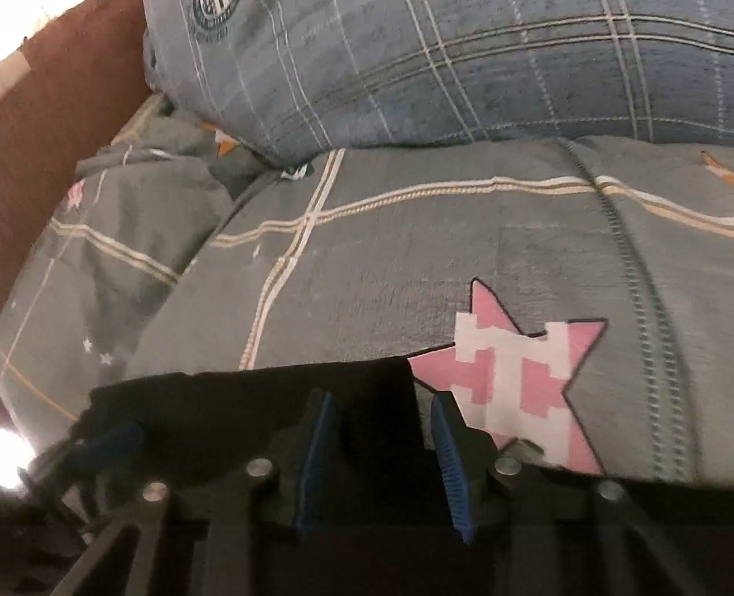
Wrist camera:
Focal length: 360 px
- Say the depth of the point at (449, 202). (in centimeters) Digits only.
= 23.6
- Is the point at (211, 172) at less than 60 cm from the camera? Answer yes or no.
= Yes.
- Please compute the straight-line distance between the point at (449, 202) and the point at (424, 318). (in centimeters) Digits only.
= 9.8
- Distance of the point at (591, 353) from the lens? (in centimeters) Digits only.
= 12.7
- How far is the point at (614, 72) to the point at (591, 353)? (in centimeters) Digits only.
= 22.9
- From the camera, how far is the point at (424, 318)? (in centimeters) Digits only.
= 18.0
